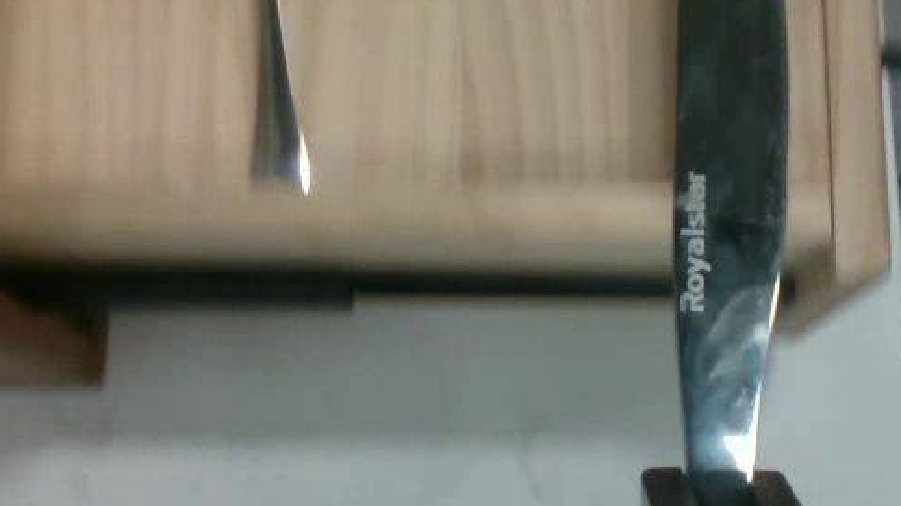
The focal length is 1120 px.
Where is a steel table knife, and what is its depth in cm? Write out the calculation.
Pixel: (725, 202)
Edges: (674, 189), (784, 191)
Apparent size = sqrt((784 - 674)^2 + (191 - 189)^2) = 110 px
Actual size ≈ 1.7 cm
Distance from the camera = focal length * actual size / apparent size = 1120 * 1.7 / 110 = 17.3 cm
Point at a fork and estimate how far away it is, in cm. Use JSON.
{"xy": [279, 93], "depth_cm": 44.1}
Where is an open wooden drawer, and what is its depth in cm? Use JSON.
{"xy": [399, 228], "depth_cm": 35.5}
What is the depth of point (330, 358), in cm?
43.0
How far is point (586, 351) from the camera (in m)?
0.43
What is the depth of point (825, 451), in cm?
42.8
